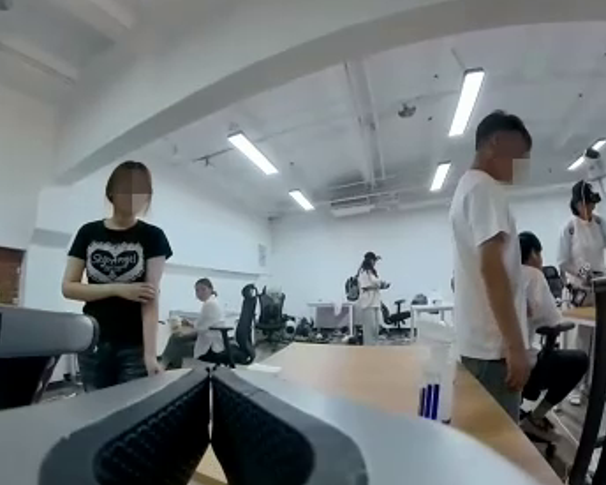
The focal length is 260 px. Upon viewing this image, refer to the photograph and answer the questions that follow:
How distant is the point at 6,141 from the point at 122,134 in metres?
1.511

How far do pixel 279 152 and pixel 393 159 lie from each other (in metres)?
2.375

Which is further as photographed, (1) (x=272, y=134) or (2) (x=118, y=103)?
(1) (x=272, y=134)

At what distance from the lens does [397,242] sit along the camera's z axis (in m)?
5.851

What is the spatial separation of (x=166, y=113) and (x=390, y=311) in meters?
5.525

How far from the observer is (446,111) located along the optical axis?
156.79 inches

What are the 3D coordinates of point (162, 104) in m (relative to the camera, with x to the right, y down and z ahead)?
(-0.774, -0.832, 1.317)

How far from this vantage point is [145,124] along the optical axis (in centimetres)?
138.6

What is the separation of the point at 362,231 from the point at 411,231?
40.68 inches

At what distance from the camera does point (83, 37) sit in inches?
59.54

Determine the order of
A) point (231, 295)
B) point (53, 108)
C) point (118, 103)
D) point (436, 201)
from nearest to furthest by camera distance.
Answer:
1. point (118, 103)
2. point (53, 108)
3. point (231, 295)
4. point (436, 201)

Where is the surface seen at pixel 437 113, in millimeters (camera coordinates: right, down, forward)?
(2183, -1938, 4014)

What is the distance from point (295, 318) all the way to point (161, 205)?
3.579 meters

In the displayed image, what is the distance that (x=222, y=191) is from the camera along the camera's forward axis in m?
4.768

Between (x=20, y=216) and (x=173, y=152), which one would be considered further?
(x=173, y=152)

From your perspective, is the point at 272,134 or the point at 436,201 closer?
the point at 272,134

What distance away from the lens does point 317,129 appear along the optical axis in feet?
12.877

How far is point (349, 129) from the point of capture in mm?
4036

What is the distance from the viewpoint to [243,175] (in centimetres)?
479.6

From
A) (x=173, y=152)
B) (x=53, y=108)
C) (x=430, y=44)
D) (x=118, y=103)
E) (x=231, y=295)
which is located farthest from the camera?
(x=231, y=295)

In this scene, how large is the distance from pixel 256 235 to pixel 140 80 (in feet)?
14.483

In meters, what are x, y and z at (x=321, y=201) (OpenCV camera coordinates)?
(0.417, -0.878, 5.972)

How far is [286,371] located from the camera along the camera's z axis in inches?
38.98
